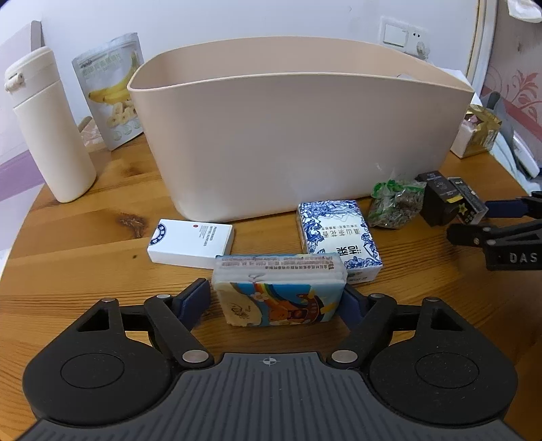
straight-line distance the beige tub at x=298, y=135 to the wooden table at x=84, y=237:
212 millimetres.
camera-to-banana-chip pouch at x=111, y=91 distance:
259 millimetres.
the rainbow tissue pack at x=281, y=291 camera depth:
113 millimetres.
the white box at x=191, y=242 depth estimate:
173 millimetres.
viewer distance to the blue-patterned pack at x=338, y=234:
167 millimetres.
